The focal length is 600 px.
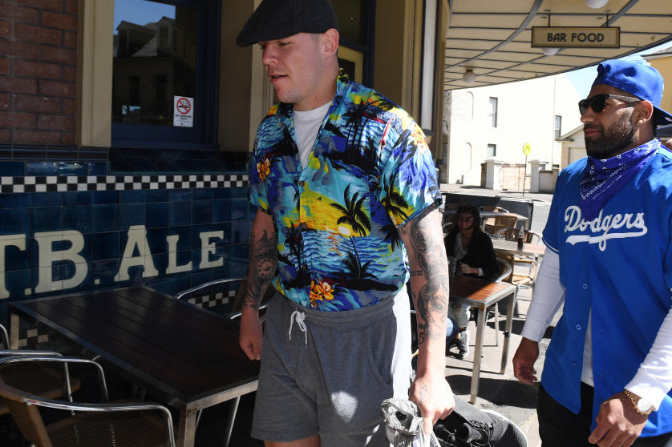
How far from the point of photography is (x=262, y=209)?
2.11m

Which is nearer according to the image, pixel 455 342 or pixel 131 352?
pixel 131 352

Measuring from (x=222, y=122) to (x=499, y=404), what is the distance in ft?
9.66

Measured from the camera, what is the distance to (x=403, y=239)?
1.70m

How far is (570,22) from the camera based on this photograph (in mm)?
9466

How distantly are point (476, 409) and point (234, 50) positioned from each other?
10.2 ft

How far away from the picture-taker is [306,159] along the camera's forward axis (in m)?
1.83

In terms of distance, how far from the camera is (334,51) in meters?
1.81

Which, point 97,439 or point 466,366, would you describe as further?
point 466,366

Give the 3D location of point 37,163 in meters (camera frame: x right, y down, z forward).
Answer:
(-1.67, -0.34, 3.40)

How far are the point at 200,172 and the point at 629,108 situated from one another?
2.98 meters

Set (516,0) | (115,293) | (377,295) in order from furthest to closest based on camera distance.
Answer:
(516,0) > (115,293) > (377,295)

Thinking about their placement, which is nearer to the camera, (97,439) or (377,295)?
(377,295)

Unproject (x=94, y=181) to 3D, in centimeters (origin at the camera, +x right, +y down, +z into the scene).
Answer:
(-145, -25, 363)

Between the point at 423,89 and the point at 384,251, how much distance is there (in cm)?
550

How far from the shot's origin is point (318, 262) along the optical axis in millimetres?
1774

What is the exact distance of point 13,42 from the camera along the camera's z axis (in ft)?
10.9

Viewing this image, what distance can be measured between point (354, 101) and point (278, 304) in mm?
681

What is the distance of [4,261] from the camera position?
3.31 m

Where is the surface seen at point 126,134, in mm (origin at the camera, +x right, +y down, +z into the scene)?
(-1449, -619, 4184)

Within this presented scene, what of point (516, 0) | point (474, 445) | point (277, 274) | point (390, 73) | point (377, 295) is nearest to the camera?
point (377, 295)

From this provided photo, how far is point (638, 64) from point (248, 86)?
3.05 metres

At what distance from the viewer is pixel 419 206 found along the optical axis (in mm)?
1636
